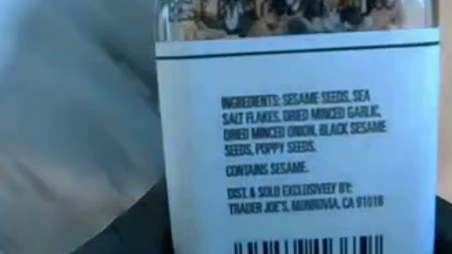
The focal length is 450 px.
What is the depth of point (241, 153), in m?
0.069
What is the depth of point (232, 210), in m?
0.070
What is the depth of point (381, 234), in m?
0.070
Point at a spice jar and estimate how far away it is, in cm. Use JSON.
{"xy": [300, 110], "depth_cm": 6.8}
